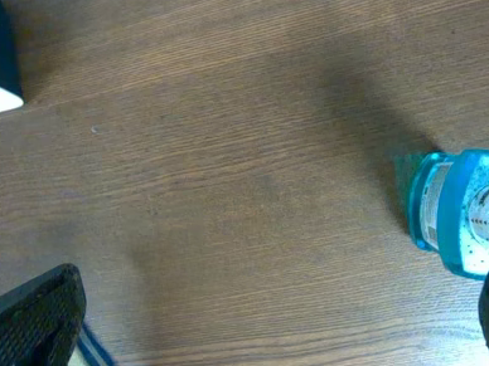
Input: hmm, the blue bottle... left of my hand or right?
Output: right
Input: Along the gripper's pointing direction, how far is the fingertip plane from the blue bottle, in cm? Roughly is fine.
Output: 8
